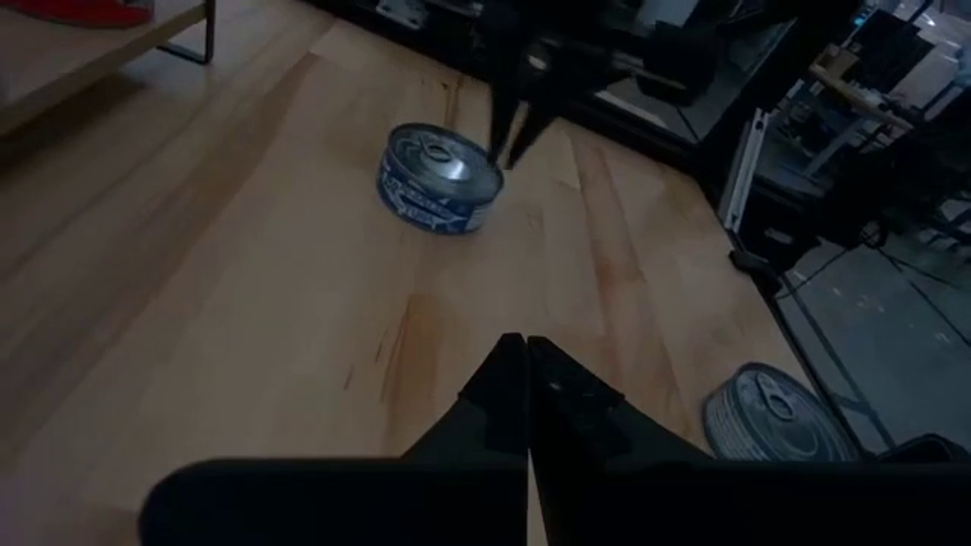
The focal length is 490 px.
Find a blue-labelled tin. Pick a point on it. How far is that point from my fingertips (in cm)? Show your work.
Where the fingertips would meet: at (534, 363), depth ≈ 11.0 cm
Blue-labelled tin: at (440, 181), depth ≈ 31.4 cm
Forward = object depth − fingertip depth = 31.4 − 11.0 = 20.4 cm
Right of the fingertips ≈ -4.1 cm
Down from the fingertips ≈ -8.0 cm
Distance = √(forward² + right² + down²) = √(20.4² + (-4.1)² + (-8.0)²) = 22.3 cm
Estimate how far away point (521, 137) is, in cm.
29.8
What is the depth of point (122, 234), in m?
0.227
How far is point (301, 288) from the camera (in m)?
0.249
